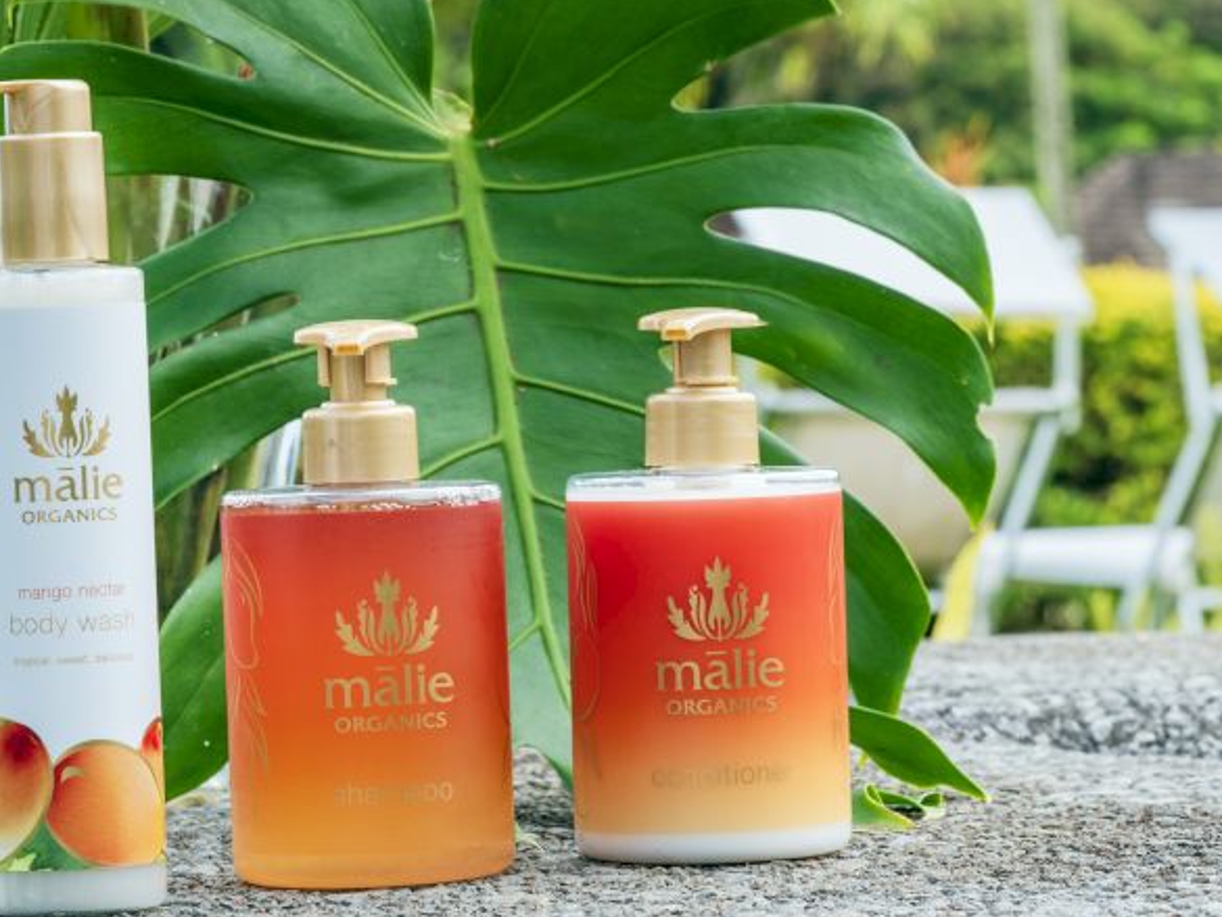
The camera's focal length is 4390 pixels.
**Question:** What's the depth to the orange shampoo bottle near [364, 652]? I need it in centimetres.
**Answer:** Seen from the camera, the orange shampoo bottle near [364, 652] lies at a depth of 112.5 centimetres.

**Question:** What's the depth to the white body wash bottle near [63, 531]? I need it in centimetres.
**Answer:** Seen from the camera, the white body wash bottle near [63, 531] lies at a depth of 111.4 centimetres.

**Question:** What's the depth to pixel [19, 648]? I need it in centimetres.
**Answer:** Seen from the camera, pixel [19, 648] lies at a depth of 111.5 centimetres.

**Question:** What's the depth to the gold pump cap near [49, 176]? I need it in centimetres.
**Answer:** Seen from the camera, the gold pump cap near [49, 176] lies at a depth of 111.2 centimetres.

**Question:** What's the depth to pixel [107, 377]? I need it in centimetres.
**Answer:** Seen from the camera, pixel [107, 377] lies at a depth of 111.8 centimetres.

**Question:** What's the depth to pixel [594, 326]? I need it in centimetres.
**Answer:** Seen from the camera, pixel [594, 326] lies at a depth of 127.1 centimetres.

